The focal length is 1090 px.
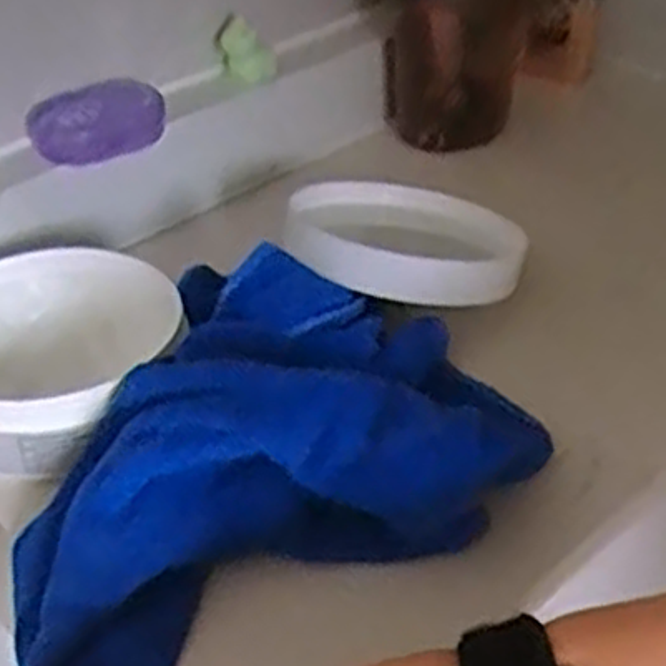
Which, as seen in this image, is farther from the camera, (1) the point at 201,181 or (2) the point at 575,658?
(1) the point at 201,181

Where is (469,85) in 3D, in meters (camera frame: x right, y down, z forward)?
(0.072, -0.130, 0.593)

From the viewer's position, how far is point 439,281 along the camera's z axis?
1.431ft

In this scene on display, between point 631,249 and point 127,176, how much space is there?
0.778ft

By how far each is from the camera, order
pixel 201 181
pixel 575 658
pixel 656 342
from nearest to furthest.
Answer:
pixel 575 658, pixel 656 342, pixel 201 181

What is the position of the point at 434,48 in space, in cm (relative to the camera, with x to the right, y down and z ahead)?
(5.2, -14.5, 57.7)

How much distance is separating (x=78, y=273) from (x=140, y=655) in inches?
7.05

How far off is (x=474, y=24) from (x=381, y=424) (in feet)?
0.988

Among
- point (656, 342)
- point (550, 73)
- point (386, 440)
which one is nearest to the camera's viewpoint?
point (386, 440)

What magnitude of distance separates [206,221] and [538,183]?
173mm

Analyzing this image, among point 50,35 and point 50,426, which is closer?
point 50,426

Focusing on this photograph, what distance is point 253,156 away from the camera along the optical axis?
1.824ft

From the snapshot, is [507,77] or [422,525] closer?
[422,525]

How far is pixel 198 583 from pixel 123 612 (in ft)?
0.082

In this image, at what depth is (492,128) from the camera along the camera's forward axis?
61.2 cm

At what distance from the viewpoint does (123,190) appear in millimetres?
505

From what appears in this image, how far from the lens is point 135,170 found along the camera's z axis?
50.2 centimetres

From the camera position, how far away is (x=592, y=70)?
656 millimetres

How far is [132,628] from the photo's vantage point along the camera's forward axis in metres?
0.340

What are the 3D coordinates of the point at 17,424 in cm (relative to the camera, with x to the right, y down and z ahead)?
(-10.9, 3.2, 37.6)

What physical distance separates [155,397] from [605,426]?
0.568ft

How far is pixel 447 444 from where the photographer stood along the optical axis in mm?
359

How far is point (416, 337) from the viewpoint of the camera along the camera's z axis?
0.430 m
